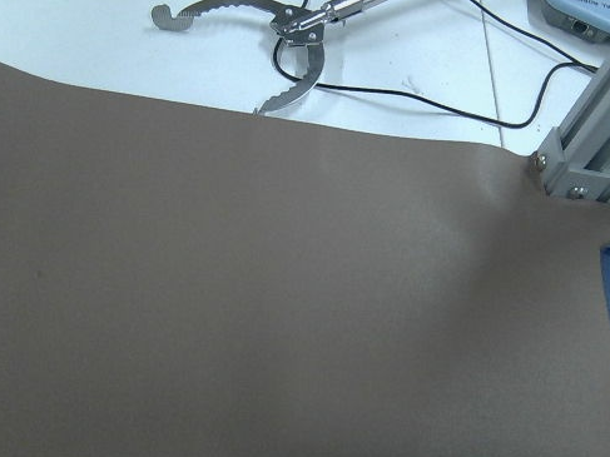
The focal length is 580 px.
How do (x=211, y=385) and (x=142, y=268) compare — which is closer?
(x=211, y=385)

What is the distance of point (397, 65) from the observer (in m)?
0.540

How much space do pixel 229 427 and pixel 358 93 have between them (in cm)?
35.1

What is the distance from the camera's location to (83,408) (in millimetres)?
231

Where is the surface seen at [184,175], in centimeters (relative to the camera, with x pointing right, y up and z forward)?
(-6.1, 2.7, 30.3)

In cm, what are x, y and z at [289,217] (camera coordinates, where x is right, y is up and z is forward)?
(-0.8, 0.6, 29.7)

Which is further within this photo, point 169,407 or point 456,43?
point 456,43

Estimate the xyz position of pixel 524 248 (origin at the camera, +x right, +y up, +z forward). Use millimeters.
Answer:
(116, -11, 304)

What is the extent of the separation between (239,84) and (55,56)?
14.8 centimetres

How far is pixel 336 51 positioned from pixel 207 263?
326 mm

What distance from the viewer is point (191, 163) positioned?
1.009ft

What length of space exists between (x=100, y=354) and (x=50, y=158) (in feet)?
0.363

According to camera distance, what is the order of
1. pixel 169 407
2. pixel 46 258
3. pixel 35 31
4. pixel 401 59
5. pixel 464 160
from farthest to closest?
pixel 401 59, pixel 35 31, pixel 464 160, pixel 46 258, pixel 169 407

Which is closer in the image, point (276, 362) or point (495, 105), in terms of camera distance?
point (276, 362)

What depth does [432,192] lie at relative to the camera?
0.318 metres

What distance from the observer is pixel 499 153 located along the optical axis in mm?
337

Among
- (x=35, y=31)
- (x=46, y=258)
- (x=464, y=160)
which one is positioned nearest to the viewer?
(x=46, y=258)

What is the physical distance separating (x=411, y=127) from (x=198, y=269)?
0.287m

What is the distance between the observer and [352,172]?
319 millimetres

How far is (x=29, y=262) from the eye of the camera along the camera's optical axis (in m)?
0.264

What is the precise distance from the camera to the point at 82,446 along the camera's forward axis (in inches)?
8.76

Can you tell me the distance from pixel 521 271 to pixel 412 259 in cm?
5.8

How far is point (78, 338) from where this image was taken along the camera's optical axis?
24.6cm
